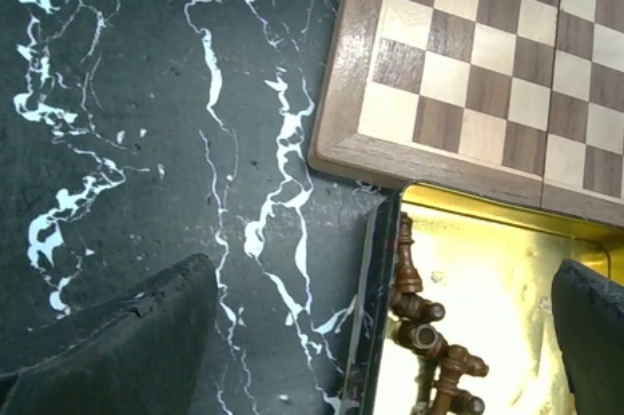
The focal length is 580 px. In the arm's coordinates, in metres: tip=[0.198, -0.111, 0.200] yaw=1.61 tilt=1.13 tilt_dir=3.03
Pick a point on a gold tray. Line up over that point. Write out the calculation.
Gold tray: pixel (491, 246)
Where the gripper would land: (282, 306)
Gap right in the picture ≈ 0.128 m
Gap up in the picture ≈ 0.039 m
Picture right, in the arm's axes = (cos(yaw), sin(yaw)) = (cos(1.61), sin(1.61)) = (-0.039, 0.999)
Picture up, in the arm's axes = (-sin(yaw), cos(yaw)) = (-0.999, -0.039)
Move = gap right × picture right + gap up × picture up = 0.128 × (-0.039, 0.999) + 0.039 × (-0.999, -0.039) = (-0.044, 0.126) m
Target = tip + move = (0.198, -0.111) + (-0.044, 0.126) = (0.154, 0.015) m
Distance to move = √((-0.044)² + 0.126²) = 0.133 m
Lined up already (within 0.02 m)? 0.133 ≥ 0.02, so no
